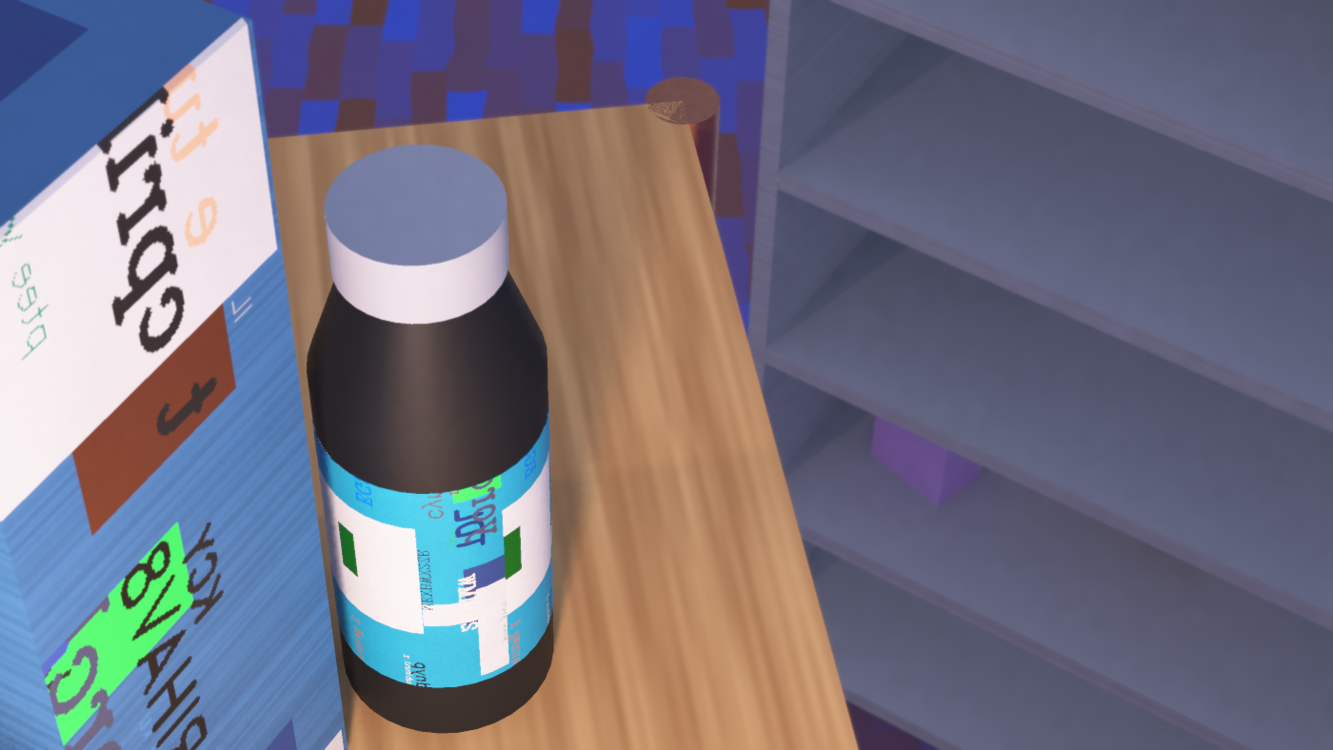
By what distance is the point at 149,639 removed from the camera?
1.204 ft

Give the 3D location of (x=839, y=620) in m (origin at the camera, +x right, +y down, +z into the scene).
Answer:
(0.146, 0.208, 1.989)

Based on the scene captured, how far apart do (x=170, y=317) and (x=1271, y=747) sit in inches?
58.27

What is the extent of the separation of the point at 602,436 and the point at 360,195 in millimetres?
138

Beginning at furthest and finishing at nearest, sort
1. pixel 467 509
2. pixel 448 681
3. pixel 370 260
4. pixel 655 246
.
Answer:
pixel 655 246
pixel 448 681
pixel 467 509
pixel 370 260

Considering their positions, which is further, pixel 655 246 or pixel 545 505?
pixel 655 246

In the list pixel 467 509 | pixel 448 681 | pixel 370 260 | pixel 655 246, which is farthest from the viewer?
pixel 655 246

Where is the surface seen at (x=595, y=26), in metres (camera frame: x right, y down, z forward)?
(-0.078, -0.382, 2.575)

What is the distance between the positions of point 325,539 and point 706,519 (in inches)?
3.16

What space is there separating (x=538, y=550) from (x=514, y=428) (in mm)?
39

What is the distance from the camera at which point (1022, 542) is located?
5.999ft

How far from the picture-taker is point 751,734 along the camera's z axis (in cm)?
45.9

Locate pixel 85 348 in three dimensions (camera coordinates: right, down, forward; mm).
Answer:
(-79, -4, 321)

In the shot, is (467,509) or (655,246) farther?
(655,246)

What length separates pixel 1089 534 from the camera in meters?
1.84

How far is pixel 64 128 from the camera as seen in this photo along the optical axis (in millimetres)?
309

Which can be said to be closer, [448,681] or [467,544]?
[467,544]

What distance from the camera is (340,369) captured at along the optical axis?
0.40m

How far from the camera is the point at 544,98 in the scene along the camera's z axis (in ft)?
8.16

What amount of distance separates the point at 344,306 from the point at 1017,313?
4.605 feet

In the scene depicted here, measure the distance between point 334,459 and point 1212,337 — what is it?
1166 mm

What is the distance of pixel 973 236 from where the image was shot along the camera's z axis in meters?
1.56

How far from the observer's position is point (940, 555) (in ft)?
5.96
